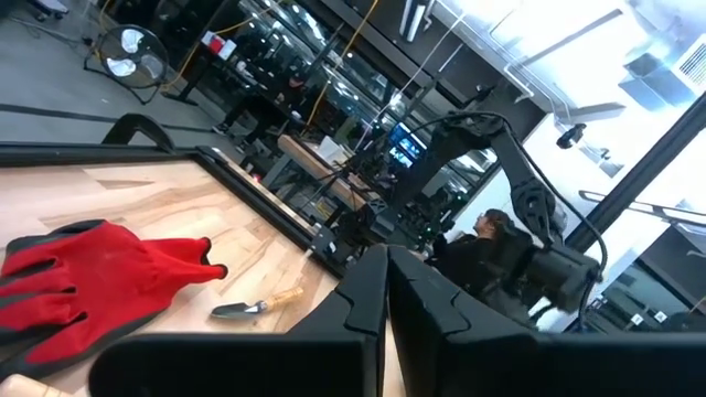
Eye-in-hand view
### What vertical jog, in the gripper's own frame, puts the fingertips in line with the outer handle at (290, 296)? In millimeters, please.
253 millimeters down

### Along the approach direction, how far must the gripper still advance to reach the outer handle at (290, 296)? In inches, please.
around 13.7 inches

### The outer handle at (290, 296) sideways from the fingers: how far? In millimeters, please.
106 millimeters left

